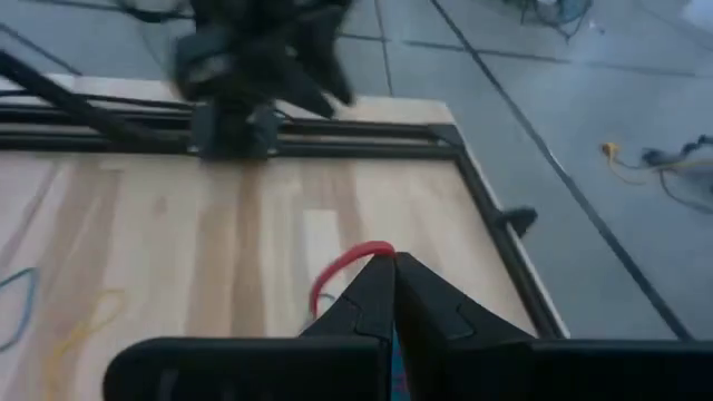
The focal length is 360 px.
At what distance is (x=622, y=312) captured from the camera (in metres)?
1.568

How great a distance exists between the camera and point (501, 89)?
2.703 metres

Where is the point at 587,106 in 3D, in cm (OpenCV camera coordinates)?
(180.3, -76.0, 279.7)

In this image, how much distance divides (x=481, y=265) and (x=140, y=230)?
1.434ft

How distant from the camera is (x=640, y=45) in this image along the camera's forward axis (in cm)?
378.3

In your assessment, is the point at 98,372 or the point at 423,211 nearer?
the point at 98,372

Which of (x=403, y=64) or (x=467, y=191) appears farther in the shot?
(x=403, y=64)

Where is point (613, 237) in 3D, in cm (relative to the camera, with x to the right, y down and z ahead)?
(134.2, 18.0, 187.2)

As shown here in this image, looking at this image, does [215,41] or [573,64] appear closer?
[215,41]

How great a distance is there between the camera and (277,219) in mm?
477

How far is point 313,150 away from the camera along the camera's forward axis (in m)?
0.561

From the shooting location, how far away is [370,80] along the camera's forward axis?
2.423 m

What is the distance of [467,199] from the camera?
0.570 metres

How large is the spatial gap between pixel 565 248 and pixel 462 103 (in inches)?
47.28

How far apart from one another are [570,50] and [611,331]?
2929mm

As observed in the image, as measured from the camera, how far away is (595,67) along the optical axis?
3.324 meters

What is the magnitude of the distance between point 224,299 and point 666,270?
2213 mm

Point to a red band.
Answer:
(371, 247)
